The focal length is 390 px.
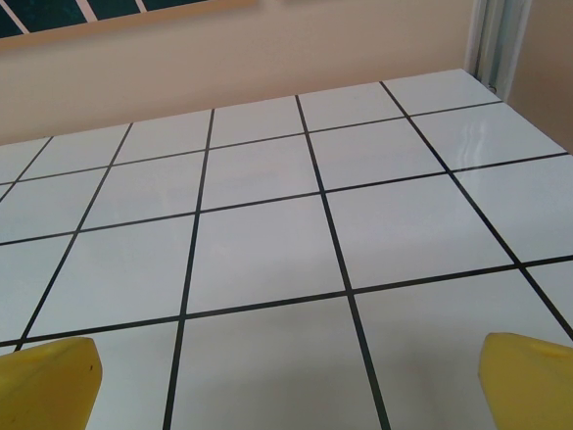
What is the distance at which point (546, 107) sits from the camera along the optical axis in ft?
1.297

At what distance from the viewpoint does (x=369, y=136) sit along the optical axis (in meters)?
0.361

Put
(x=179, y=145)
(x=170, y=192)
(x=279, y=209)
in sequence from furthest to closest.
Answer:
(x=179, y=145), (x=170, y=192), (x=279, y=209)

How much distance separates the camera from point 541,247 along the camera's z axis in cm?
23.3

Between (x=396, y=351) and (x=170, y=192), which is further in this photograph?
(x=170, y=192)

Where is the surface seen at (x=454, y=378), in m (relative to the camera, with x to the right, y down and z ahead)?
(0.079, 0.076, 0.180)

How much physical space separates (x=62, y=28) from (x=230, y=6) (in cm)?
18.1

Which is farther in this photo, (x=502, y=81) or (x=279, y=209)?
(x=502, y=81)

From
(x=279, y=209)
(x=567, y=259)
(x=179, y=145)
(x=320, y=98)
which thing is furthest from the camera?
(x=320, y=98)

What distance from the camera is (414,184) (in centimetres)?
29.6

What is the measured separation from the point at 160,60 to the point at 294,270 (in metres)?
0.320

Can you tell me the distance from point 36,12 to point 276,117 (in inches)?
10.66

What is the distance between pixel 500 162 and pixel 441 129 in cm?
6.7

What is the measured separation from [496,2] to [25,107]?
0.547m

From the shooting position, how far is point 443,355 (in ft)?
0.624

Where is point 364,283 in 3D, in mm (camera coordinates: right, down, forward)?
(47, 41, 231)

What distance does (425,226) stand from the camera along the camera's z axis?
0.260 m

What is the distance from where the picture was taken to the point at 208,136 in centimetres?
40.6

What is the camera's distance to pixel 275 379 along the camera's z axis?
192 millimetres

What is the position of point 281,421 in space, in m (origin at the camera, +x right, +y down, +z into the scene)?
(-0.002, 0.094, 0.176)

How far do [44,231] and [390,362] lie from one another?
0.936 feet

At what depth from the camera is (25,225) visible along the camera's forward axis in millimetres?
325

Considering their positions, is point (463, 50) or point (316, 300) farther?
point (463, 50)
